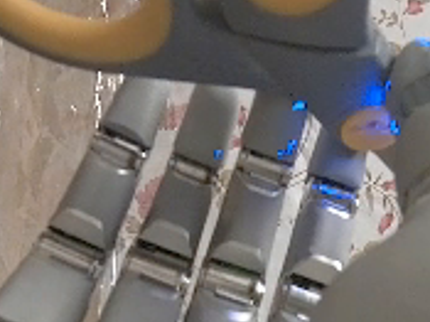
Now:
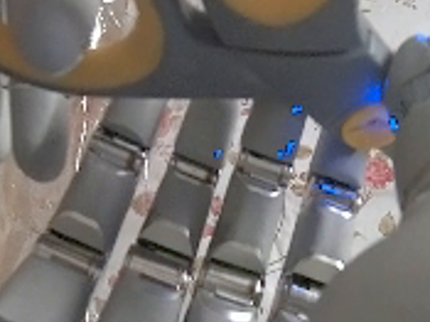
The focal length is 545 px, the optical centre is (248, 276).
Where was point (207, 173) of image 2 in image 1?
on the gripper
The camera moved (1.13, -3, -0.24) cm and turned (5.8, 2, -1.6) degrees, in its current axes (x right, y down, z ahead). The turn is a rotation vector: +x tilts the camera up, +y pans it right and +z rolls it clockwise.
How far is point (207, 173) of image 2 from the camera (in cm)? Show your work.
Match in image 1: it moves with the camera, so can't triangulate
Depth ≈ 13.4 cm
